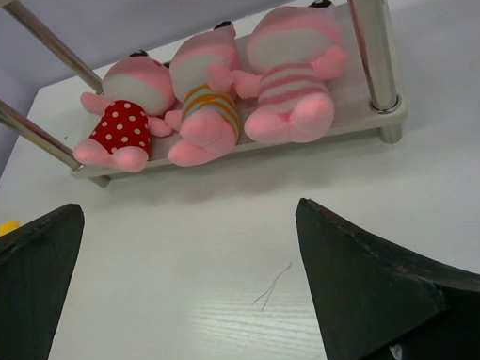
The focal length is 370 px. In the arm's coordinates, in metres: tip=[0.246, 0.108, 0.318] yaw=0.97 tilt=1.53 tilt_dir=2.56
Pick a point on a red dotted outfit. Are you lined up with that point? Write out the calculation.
Red dotted outfit: pixel (122, 127)
Where the gripper would land if lowered straight down: (351, 344)
Gap right in the image ≈ -0.204 m
Gap up in the image ≈ 0.264 m
Image right, in the arm's axes = (cos(yaw), sin(yaw)) = (cos(0.97), sin(0.97)) = (0.565, 0.825)
Image up, in the arm's axes = (-sin(yaw), cos(yaw)) = (-0.825, 0.565)
Move = gap right × image right + gap up × image up = -0.204 × (0.565, 0.825) + 0.264 × (-0.825, 0.565) = (-0.333, -0.019) m
Goal = tip + move = (0.246, 0.108) + (-0.333, -0.019) = (-0.087, 0.089) m
Distance to move = √((-0.333)² + (-0.019)²) = 0.334 m
Lined up (within 0.02 m)? 0.334 ≥ 0.02, so no
